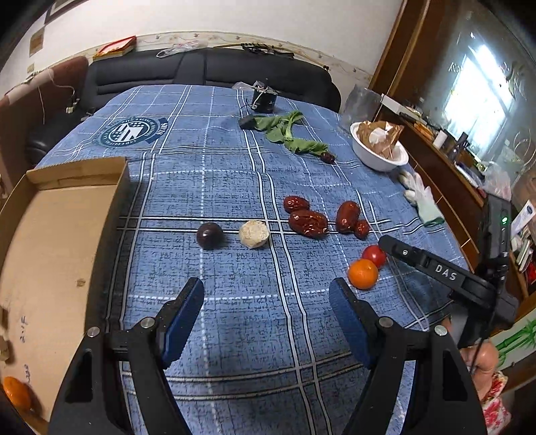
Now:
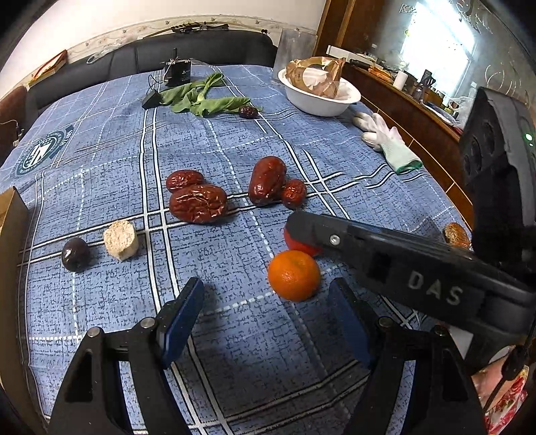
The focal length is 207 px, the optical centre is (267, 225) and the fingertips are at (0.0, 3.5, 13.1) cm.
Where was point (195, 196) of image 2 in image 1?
[311, 217]
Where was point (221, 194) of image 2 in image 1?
[326, 220]
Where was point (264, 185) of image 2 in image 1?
[347, 219]
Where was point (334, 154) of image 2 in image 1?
[385, 205]
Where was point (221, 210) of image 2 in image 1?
[324, 230]
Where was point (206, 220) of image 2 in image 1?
[313, 235]
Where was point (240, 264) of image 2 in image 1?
[330, 266]
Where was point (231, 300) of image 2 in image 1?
[325, 286]
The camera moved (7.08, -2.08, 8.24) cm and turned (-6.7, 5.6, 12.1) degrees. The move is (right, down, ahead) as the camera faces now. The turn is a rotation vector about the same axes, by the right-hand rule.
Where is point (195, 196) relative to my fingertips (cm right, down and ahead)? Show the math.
In image 1: (311, 217)
Lens distortion: small
Corrected for the turn = (311, 217) rotated by (6.7, -5.6, -12.1) degrees = (286, 186)
Shift in x = 286 − 195 = 91 px
Pixels from centre = 286 − 267 = 19 px
Depth = (focal length × move right − pixels from centre × move ahead) ÷ shift = (207 × 7.08 − 19 × 8.24) ÷ 91 = (1465.56 − 156.56) ÷ 91 = 1309 ÷ 91 = 14.4 cm
Right of the camera ≈ -5.2 cm
Down from the camera ≈ -2.1 cm
From the fingertips = (right, down, depth) − fingertips = (-5.2, -2.1, 14.4) − (0.0, 3.5, 13.1) = (-5.2, -5.6, 1.3) cm
Would closing now pinch that exact spot? no
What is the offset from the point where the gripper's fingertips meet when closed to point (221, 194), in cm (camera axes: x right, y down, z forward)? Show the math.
In image 1: (326, 220)
Lens distortion: small
Corrected for the turn = (326, 220) rotated by (6.7, -5.6, -12.1) degrees = (301, 186)
Shift in x = 301 − 221 = 80 px
Pixels from centre = 301 − 267 = 34 px
Depth = (focal length × move right − pixels from centre × move ahead) ÷ shift = (207 × 7.08 − 34 × 8.24) ÷ 80 = (1465.56 − 280.16) ÷ 80 = 1185.4 ÷ 80 = 14.8 cm
Right of the camera = (x − centre x) × depth ÷ focal length = (221 − 267) × 14.8 ÷ 207 = -3.3 cm
Down from the camera = (y − centre y) × depth ÷ focal length = (194 − 225) × 14.8 ÷ 207 = -2.2 cm
From the fingertips = (right, down, depth) − fingertips = (-3.3, -2.2, 14.8) − (0.0, 3.5, 13.1) = (-3.3, -5.7, 1.7) cm
Would closing now pinch that exact spot? no
